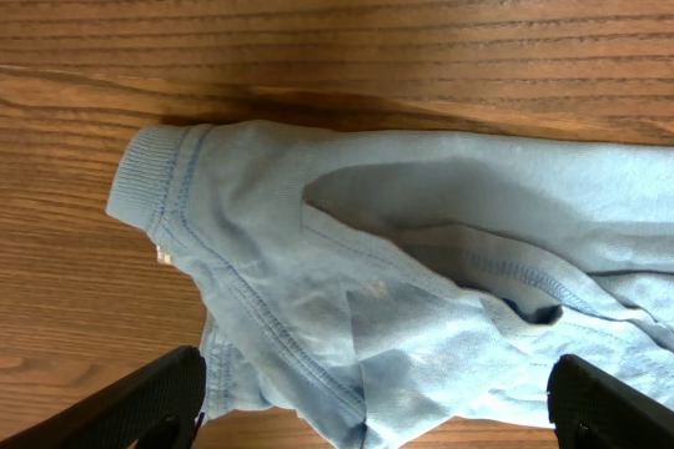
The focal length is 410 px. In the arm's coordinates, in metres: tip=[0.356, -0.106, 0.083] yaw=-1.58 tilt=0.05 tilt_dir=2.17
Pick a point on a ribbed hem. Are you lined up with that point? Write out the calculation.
Ribbed hem: at (135, 206)
Where the gripper would land: (384, 234)
Offset right in the image ≈ -0.092 m
Offset up in the image ≈ 0.010 m
Image right, in the arm's axes = (cos(yaw), sin(yaw)) = (cos(-1.58), sin(-1.58)) = (-0.009, -1.000)
Image up, in the arm's axes = (-sin(yaw), cos(yaw)) = (1.000, -0.009)
Move = offset right × image right + offset up × image up = -0.092 × (-0.009, -1.000) + 0.010 × (1.000, -0.009) = (0.011, 0.092) m
Goal = tip + move = (0.356, -0.106) + (0.011, 0.092) = (0.367, -0.014) m
Distance to move = √(0.011² + 0.092²) = 0.093 m
Lined up (within 0.02 m)? 0.093 ≥ 0.02, so no
